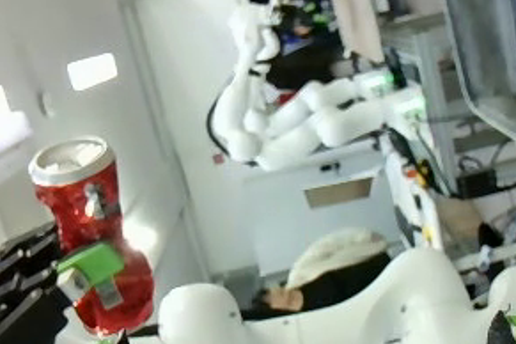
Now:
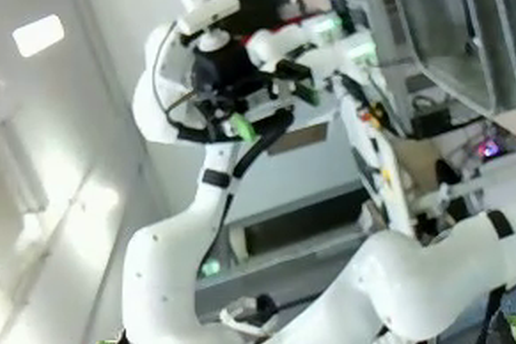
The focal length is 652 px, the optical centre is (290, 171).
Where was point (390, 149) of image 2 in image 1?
[434, 207]
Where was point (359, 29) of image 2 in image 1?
[410, 84]
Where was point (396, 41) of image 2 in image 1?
[447, 98]
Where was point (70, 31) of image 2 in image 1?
[124, 72]
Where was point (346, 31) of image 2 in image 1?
[397, 85]
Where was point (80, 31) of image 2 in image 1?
[135, 74]
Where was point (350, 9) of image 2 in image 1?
[402, 64]
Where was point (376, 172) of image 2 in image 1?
[417, 231]
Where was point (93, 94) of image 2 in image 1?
[140, 135]
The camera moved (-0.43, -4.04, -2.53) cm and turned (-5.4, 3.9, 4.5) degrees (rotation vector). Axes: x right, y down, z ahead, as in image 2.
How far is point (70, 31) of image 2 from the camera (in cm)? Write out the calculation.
Match in image 1: (124, 72)
Lens distortion: too large to triangulate
Estimated depth ≈ 494.7 cm
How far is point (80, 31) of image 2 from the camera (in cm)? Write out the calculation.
Match in image 1: (135, 74)
Lens distortion: too large to triangulate
Estimated depth ≈ 527.7 cm
